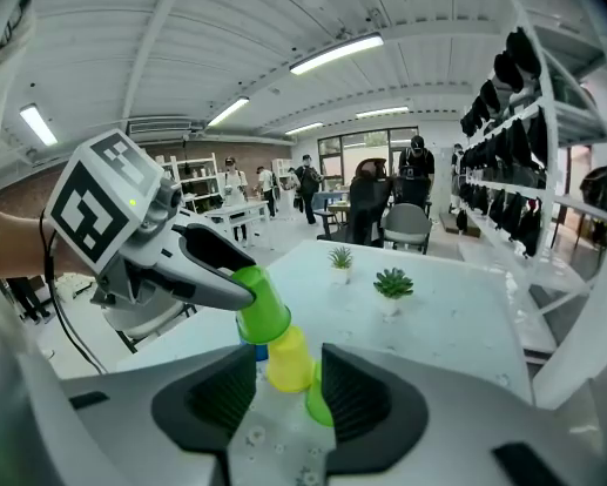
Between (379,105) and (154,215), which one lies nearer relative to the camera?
(154,215)

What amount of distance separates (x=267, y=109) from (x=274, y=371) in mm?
4962

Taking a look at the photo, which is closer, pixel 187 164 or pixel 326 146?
pixel 187 164

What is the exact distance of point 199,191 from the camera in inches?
149.40

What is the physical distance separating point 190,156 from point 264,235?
9.117ft

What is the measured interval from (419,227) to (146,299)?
180.9 cm

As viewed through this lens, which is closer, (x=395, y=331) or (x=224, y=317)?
(x=395, y=331)

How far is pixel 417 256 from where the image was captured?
0.533 m

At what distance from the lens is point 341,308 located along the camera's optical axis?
35.1 cm

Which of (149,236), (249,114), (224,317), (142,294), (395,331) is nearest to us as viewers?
(149,236)

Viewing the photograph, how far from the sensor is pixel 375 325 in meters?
0.295

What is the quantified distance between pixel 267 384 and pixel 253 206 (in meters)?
2.416

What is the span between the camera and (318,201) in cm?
371.7

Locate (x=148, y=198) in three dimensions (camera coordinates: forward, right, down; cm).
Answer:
(9.6, -10.6, -3.3)

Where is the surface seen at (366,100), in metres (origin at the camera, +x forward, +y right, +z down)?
(3.229, 1.408, -3.094)

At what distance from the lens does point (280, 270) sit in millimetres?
533

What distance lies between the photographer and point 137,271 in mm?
105

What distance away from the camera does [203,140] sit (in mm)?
3727

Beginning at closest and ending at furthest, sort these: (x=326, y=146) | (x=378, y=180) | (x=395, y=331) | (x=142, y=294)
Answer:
(x=142, y=294)
(x=395, y=331)
(x=378, y=180)
(x=326, y=146)

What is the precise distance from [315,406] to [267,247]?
2.951 meters

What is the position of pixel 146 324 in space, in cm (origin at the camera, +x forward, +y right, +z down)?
(63.9, -79.0, 40.2)

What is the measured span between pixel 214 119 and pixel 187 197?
1.727 metres

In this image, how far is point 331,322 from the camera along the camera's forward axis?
0.316 metres
